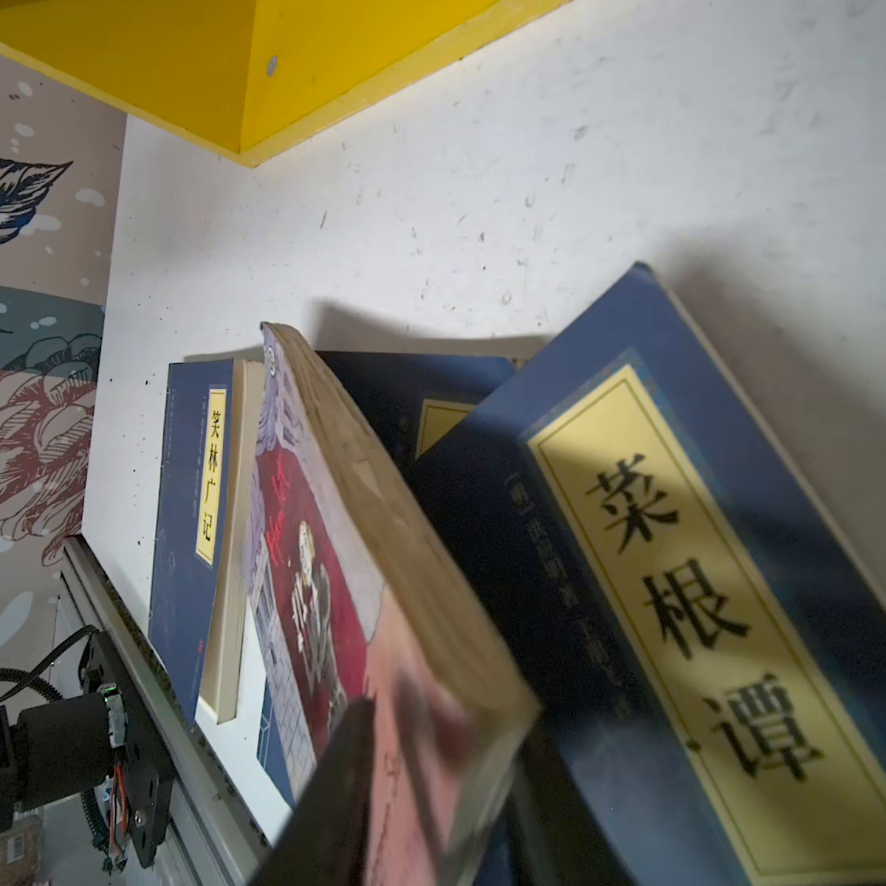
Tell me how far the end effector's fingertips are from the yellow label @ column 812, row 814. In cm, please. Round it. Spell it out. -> seven centimetres
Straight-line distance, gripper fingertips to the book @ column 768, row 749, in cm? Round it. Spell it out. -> six centimetres
